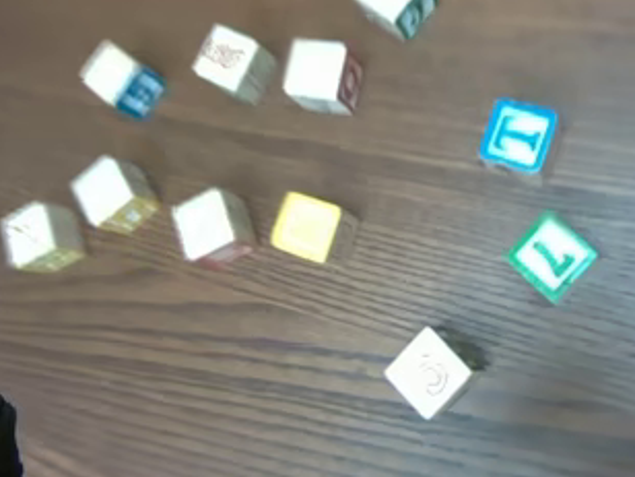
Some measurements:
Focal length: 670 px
1. Which one is less deep in the scene, the point at (93, 401) or the point at (497, 352)?
The point at (497, 352) sits closer.
2. Which one is less deep in the scene, the point at (398, 300) or the point at (271, 36)?
The point at (398, 300) sits closer.
3. Which one is less deep in the scene, the point at (580, 96) or the point at (102, 449)?
The point at (580, 96) sits closer.
4. How much is the distance from the point at (102, 449) to the point at (398, 300) in cm? Roughly is fine.
20 cm or so.
